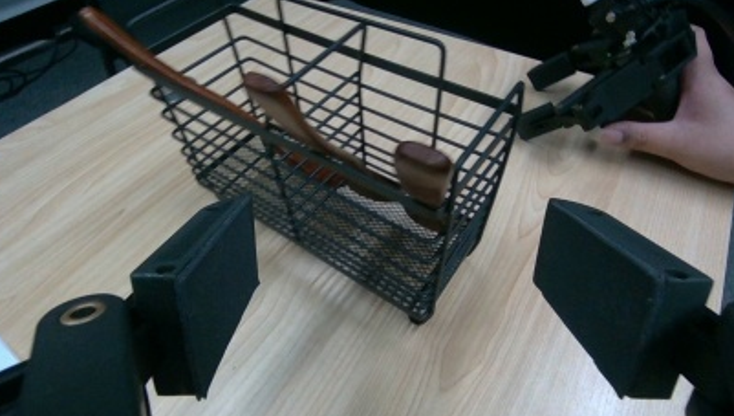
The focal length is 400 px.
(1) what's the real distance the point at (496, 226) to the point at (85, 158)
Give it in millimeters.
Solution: around 371 millimeters
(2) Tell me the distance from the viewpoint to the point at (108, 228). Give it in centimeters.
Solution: around 30.9 centimeters
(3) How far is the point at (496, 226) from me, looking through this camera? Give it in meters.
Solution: around 0.302 meters
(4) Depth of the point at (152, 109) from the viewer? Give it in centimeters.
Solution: around 40.7 centimeters
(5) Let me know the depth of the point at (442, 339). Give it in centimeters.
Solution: around 24.7 centimeters
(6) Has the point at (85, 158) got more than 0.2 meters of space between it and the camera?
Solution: yes
